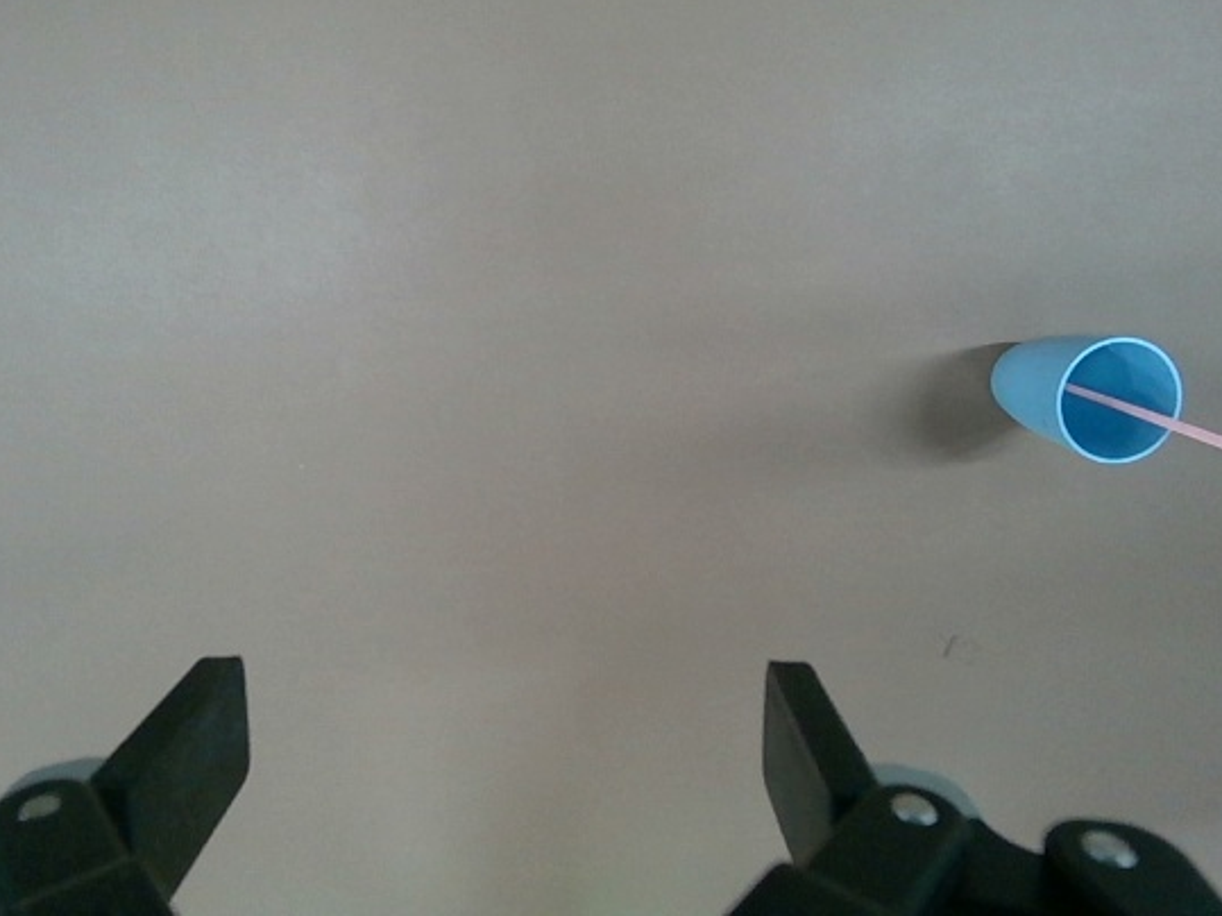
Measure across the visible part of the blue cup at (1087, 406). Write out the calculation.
Actual size ≈ 7.5 cm
Opposite edges: (1087, 336), (1087, 456)
Size in the image = 456 − 336 = 120 px
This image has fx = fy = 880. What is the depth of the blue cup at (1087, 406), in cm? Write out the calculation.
Depth = focal length × actual size / size in the image = 880 × 7.5 / 120 = 55.0 cm
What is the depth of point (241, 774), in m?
0.15
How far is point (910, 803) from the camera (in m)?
0.11
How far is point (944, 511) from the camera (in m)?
0.64
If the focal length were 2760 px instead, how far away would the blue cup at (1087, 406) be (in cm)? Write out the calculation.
Depth = focal length × actual size / size in the image = 2760 × 7.5 / 120 = 172.5 cm
